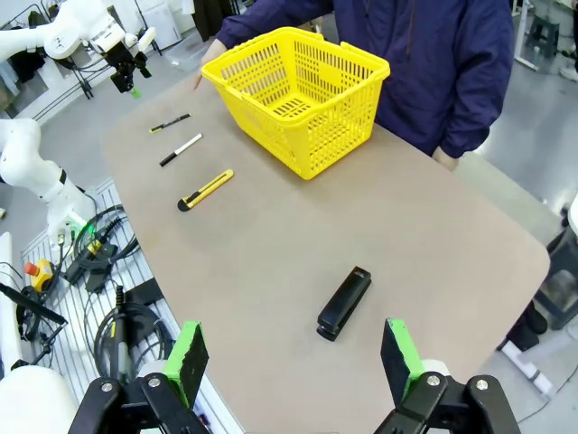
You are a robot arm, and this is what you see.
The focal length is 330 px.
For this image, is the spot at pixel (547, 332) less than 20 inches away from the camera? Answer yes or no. no
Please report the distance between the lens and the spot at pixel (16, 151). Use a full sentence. The z-distance from the camera to the spot at pixel (16, 151) is 24.8 inches.
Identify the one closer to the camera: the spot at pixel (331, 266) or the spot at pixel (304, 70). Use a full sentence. Between the spot at pixel (331, 266) and the spot at pixel (304, 70), the one closer to the camera is the spot at pixel (331, 266).
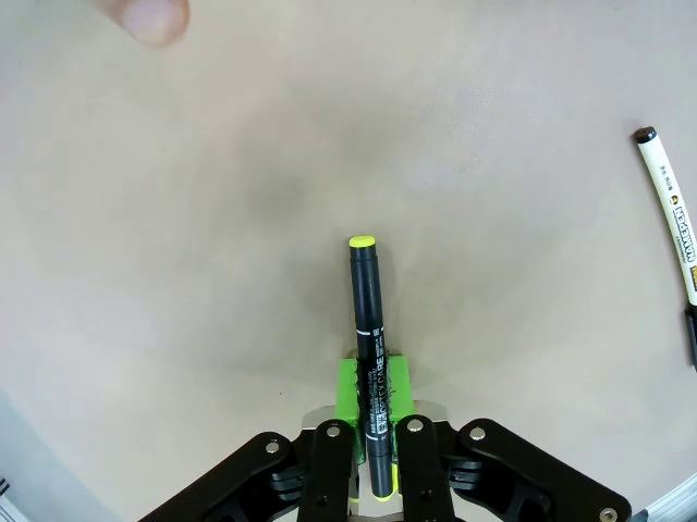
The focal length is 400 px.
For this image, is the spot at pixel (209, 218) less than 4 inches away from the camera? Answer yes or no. no
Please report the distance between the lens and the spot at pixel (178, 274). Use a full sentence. The z-distance from the camera to the spot at pixel (178, 274) is 6.0 inches.
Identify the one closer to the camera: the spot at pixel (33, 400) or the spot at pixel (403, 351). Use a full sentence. Between the spot at pixel (33, 400) and the spot at pixel (403, 351), the one closer to the camera is the spot at pixel (403, 351).
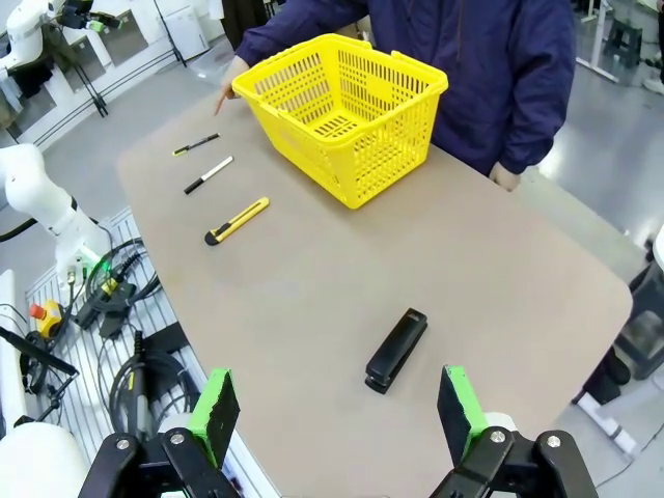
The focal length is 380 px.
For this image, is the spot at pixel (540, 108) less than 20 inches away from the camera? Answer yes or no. no
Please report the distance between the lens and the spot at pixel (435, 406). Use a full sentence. The z-distance from the camera to the spot at pixel (435, 406) is 17.9 inches.
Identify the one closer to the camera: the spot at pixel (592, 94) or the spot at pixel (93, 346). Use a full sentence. Between the spot at pixel (592, 94) and the spot at pixel (93, 346), the one closer to the camera is the spot at pixel (93, 346).
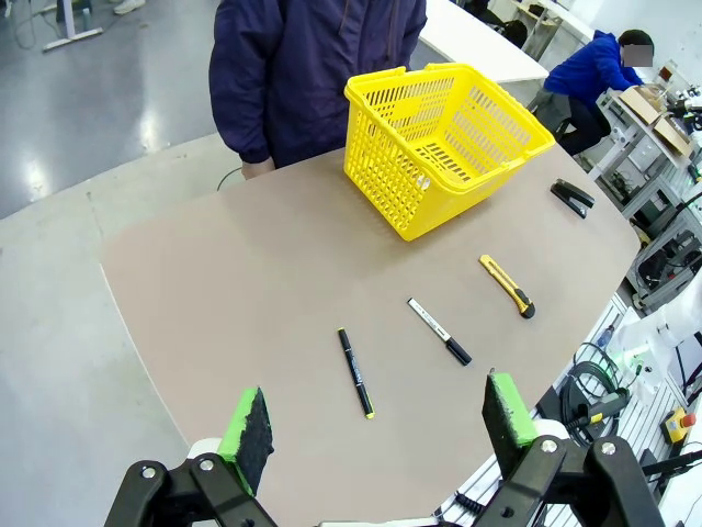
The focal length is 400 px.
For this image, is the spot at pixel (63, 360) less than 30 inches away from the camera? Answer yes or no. no
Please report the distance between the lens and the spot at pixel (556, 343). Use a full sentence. The z-distance from the camera to the spot at pixel (556, 343) is 26.1 inches.
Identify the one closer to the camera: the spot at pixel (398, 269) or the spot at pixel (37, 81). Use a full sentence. Between the spot at pixel (398, 269) and the spot at pixel (37, 81), the one closer to the camera is the spot at pixel (398, 269).
